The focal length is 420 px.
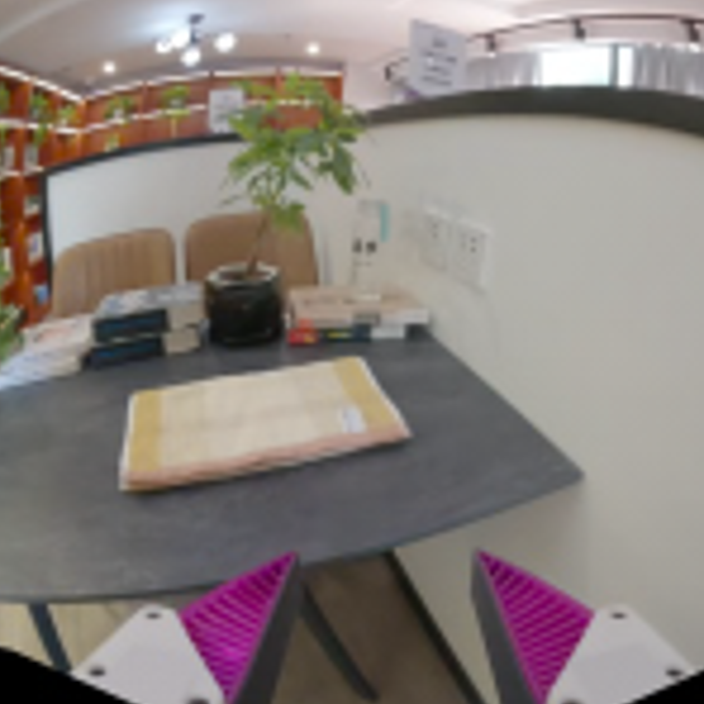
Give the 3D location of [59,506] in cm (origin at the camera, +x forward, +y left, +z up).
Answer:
(35.5, 33.5, -16.1)

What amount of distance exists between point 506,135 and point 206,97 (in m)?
4.72

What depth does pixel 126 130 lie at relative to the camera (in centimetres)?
375.7

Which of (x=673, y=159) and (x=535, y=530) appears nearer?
(x=673, y=159)

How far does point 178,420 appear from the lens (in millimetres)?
487

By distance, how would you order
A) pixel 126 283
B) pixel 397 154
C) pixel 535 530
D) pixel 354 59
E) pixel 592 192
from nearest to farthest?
pixel 592 192
pixel 535 530
pixel 397 154
pixel 126 283
pixel 354 59

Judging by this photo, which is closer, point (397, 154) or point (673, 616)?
point (673, 616)

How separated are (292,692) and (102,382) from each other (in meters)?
0.86

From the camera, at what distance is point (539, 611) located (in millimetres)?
92

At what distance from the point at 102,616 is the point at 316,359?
1.15 meters

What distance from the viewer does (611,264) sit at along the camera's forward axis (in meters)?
0.37

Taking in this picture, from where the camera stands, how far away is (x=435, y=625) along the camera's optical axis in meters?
0.90

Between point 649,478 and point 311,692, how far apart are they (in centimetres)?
95.3

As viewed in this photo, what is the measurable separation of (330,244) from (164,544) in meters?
1.17

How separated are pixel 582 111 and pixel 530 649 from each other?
0.49 metres

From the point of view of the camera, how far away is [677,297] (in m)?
0.30

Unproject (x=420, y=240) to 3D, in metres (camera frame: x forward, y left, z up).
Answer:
(0.760, -0.127, 0.213)

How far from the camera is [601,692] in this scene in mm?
51

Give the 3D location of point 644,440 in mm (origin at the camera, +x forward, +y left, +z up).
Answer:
(346, -302, -84)

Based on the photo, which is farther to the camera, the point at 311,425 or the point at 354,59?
the point at 354,59

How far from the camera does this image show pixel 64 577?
27.6 cm

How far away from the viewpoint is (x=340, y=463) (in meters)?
0.45

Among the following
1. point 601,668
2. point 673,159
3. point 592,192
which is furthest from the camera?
point 592,192
